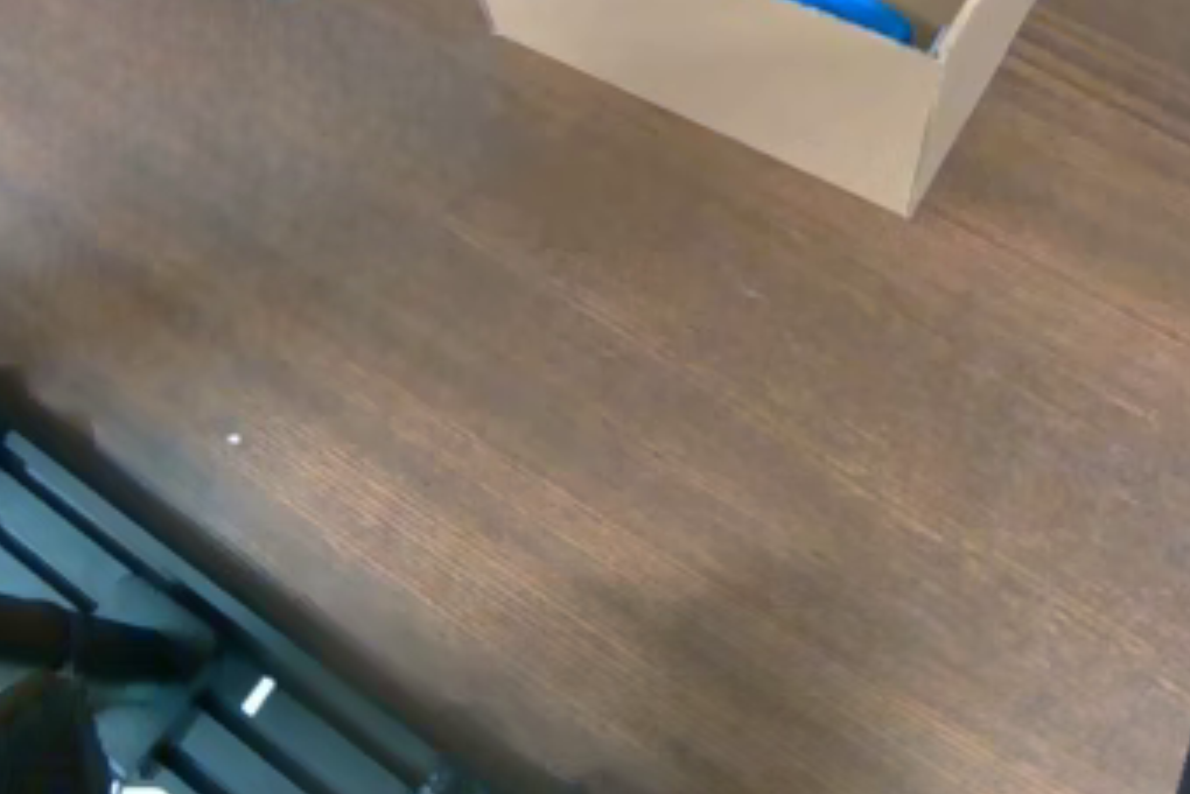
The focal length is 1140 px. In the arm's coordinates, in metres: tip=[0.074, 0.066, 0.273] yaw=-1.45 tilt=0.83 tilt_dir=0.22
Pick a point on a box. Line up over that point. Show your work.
Box: pixel (848, 103)
Going straight down, the gripper lands at: (747, 776)
Gap right in the image ≈ 0.041 m
Gap up in the image ≈ 0.210 m
Image right, in the arm's axes = (cos(yaw), sin(yaw)) = (cos(-1.45), sin(-1.45)) = (0.121, -0.993)
Image up, in the arm's axes = (-sin(yaw), cos(yaw)) = (0.993, 0.121)
Move = gap right · image right + gap up · image up = 0.041 · (0.121, -0.993) + 0.210 · (0.993, 0.121) = (0.213, -0.015) m
Target = tip + move = (0.074, 0.066) + (0.213, -0.015) = (0.287, 0.051) m
Length of the move = √(0.213² + (-0.015)²) = 0.214 m
Already lined up (within 0.02 m)? 0.214 ≥ 0.02, so no
